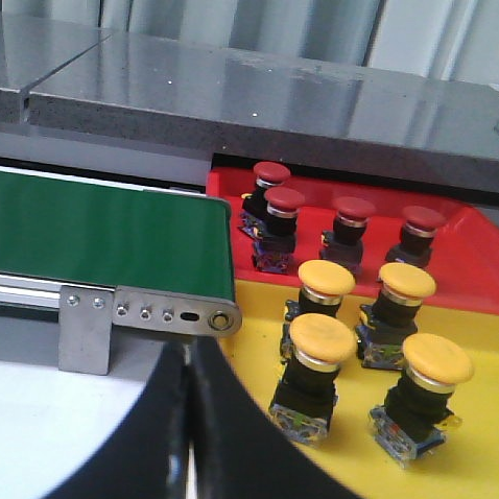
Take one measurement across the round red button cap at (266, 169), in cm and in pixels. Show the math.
Real size ≈ 3.6 cm
Endpoints: (254, 166), (288, 177)
Size in the image = sqrt((288 - 254)^2 + (177 - 166)^2) = 36 px
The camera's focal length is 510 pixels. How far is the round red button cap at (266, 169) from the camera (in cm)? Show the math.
Distance from the camera = focal length * real size / size in the image = 510 * 3.6 / 36 = 51.0 cm
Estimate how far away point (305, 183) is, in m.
0.623
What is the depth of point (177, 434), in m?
0.077
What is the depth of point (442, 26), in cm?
112.3
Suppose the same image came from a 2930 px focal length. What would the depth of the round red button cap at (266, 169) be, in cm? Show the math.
Distance from the camera = focal length * real size / size in the image = 2930 * 3.6 / 36 = 293.0 cm
